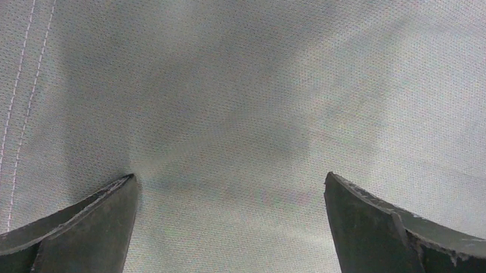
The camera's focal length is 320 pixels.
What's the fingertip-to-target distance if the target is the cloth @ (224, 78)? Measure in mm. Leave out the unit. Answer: 47
